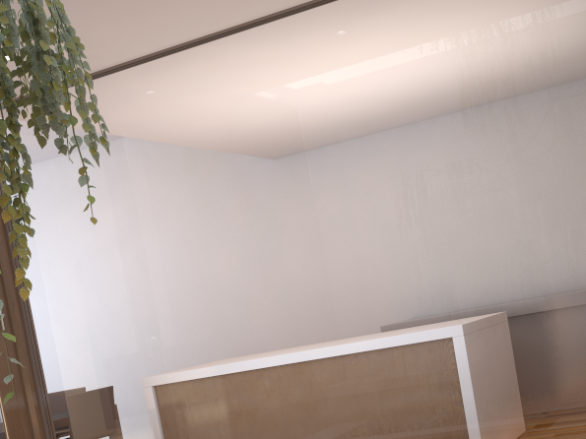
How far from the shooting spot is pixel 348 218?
13.8 ft

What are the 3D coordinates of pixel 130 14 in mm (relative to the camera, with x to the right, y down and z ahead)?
(-731, -919, 4231)

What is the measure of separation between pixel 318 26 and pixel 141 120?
1.15 metres

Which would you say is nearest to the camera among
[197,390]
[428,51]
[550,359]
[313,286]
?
[550,359]

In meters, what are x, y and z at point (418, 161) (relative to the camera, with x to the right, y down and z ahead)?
(0.58, -0.28, 4.01)

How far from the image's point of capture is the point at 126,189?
490 cm

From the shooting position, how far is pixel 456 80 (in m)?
3.92

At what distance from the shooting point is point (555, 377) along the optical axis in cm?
363

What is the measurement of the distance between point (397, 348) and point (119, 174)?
74.2 inches

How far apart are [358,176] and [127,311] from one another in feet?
5.21

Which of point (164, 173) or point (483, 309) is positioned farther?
point (164, 173)

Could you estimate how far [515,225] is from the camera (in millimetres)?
3750

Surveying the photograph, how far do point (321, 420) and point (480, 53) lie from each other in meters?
1.97

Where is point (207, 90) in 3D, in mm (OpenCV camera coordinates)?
(-435, -655, 4633)

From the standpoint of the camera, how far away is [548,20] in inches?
146

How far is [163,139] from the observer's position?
477cm

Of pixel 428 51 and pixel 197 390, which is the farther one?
pixel 197 390

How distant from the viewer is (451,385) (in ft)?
12.8

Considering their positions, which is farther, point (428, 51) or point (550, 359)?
point (428, 51)

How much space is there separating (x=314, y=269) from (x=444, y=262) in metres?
0.71

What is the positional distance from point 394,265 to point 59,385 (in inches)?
88.3

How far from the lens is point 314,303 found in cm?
429

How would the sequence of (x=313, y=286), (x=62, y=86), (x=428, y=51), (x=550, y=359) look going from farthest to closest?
(x=313, y=286)
(x=428, y=51)
(x=550, y=359)
(x=62, y=86)
